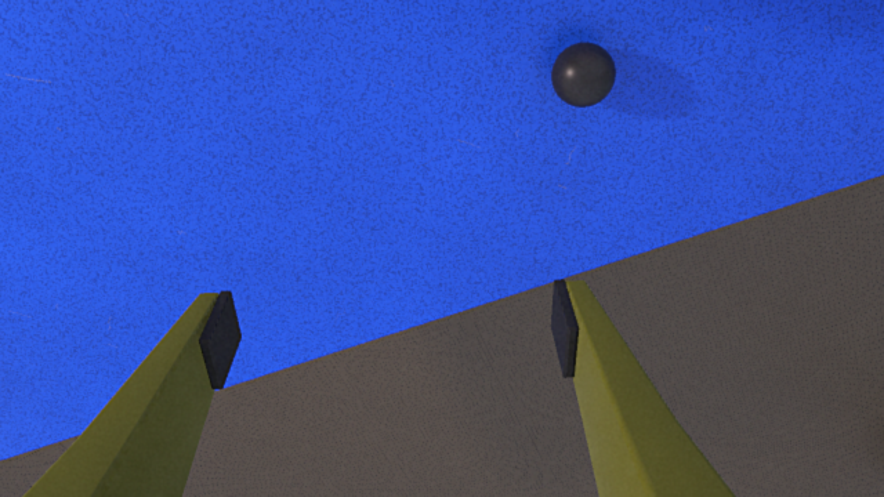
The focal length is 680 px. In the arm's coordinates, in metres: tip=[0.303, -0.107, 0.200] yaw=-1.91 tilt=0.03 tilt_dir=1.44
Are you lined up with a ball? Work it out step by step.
Ball: pixel (583, 75)
Where the gripper would land: (424, 51)
Error right in the image ≈ 0.063 m
Error up in the image ≈ -0.003 m
Image right, in the arm's axes = (cos(yaw), sin(yaw)) = (cos(-1.91), sin(-1.91)) = (-0.333, -0.943)
Image up, in the arm's axes = (-sin(yaw), cos(yaw)) = (0.943, -0.333)
Move = error right × image right + error up × image up = 0.063 × (-0.333, -0.943) + (-0.003) × (0.943, -0.333) = (-0.024, -0.058) m
Target = tip + move = (0.303, -0.107) + (-0.024, -0.058) = (0.279, -0.165) m
Length of the move = √((-0.024)² + (-0.058)²) = 0.063 m
Lined up (within 0.02 m)? 0.063 ≥ 0.02, so no
